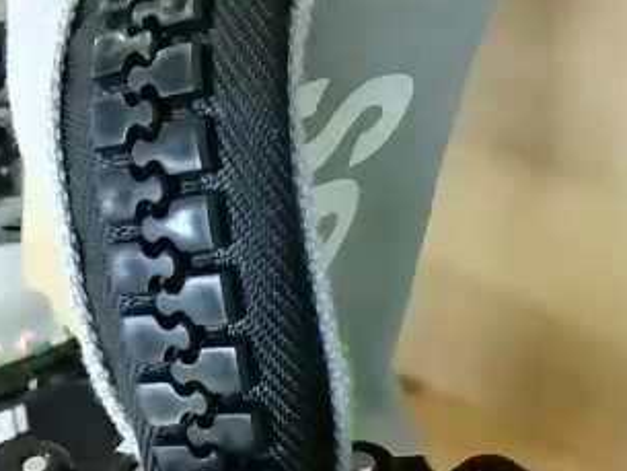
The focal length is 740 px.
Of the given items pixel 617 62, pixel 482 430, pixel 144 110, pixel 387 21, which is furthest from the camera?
pixel 482 430

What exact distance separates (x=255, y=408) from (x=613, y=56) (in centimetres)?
24.6

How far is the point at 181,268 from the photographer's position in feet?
0.25

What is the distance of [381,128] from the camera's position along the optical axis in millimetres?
129

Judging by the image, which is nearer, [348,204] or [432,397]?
[348,204]

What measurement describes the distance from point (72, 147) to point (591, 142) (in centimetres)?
25.3

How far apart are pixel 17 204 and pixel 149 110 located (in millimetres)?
2044

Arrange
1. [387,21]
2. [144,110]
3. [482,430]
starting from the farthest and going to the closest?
[482,430] > [387,21] > [144,110]

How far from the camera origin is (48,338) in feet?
6.97

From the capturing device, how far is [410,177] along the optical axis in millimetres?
138

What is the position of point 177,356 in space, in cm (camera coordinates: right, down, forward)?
(-1.4, 1.3, 7.8)

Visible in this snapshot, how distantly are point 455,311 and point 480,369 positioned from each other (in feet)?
0.10

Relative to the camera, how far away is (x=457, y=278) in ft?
1.12

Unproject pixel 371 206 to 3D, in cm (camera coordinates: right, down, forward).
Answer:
(1.0, -0.5, 13.6)

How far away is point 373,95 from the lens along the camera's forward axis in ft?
0.41

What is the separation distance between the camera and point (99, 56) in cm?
7.7

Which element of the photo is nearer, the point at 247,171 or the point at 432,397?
the point at 247,171

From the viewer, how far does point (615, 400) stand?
0.31m

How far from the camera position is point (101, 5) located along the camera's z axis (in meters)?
0.08

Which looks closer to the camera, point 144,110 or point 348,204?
point 144,110

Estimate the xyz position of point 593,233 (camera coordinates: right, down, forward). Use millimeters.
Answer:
(116, 0, 298)

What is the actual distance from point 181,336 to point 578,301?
0.26 m
